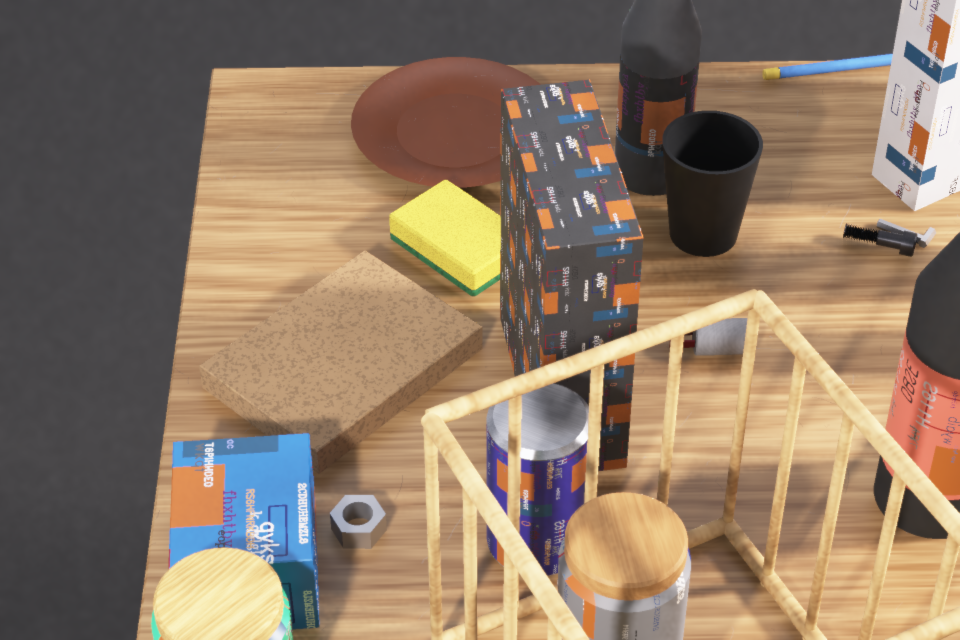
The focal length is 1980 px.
1. Distance of the surface at (506, 320) from the lens in m? Answer in JSON.
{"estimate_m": 1.4}
2. What's the distance to the plug at (718, 338) from the camera position in m? Answer in JSON.
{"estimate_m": 1.4}
3. Which lies at the greater depth: the hex key at (900, 230) or the surface at (625, 419)? Answer in JSON.
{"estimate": "hex key at (900, 230)"}
4. What depth does the camera see the sponge at (451, 236) at in m? Answer in JSON.
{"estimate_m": 1.5}
5. How far back from the lens is the surface at (663, 82) in m? Answer in JSON.
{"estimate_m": 1.5}
